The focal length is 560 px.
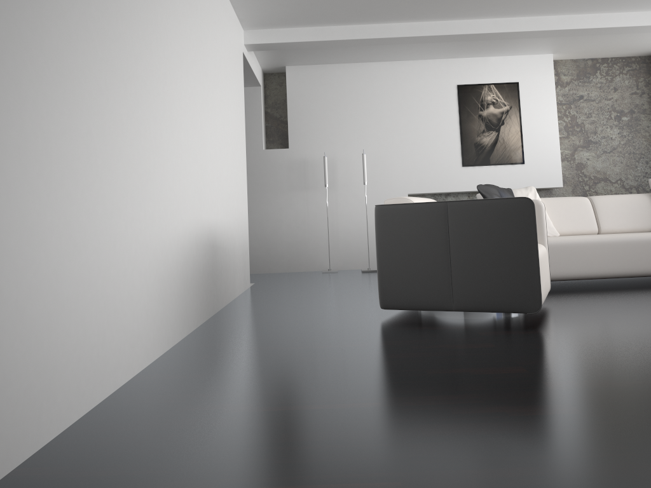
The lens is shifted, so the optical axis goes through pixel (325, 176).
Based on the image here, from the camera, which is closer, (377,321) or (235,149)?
(377,321)

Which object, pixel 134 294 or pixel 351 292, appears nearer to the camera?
pixel 134 294

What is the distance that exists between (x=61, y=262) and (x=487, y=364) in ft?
5.11

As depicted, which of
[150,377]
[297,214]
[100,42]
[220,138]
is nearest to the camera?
[100,42]

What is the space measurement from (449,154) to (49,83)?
5.60m

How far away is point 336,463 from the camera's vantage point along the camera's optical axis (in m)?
1.32

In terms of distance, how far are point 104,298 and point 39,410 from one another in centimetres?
50

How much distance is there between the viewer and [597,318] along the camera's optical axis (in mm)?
2961

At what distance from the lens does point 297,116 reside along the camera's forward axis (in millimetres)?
6804

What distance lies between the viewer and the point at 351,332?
287 cm

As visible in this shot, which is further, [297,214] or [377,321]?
[297,214]

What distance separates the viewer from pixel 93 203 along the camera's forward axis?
6.18 ft

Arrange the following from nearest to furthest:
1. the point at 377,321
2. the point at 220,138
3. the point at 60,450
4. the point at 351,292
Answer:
1. the point at 60,450
2. the point at 377,321
3. the point at 220,138
4. the point at 351,292

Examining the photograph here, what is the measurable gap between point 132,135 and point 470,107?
5.20m

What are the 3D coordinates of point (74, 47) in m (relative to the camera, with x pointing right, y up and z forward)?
(-0.81, 0.42, 1.80)

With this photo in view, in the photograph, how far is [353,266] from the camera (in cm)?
664

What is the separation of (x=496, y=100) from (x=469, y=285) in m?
4.22

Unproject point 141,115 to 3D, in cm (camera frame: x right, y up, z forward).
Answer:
(-79, 27, 241)

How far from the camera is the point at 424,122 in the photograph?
6.78 m

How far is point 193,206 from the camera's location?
3245 millimetres

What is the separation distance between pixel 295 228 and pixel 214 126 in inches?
116

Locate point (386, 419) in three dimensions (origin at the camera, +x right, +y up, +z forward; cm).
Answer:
(17, -69, 160)

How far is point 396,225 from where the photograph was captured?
3.25 m
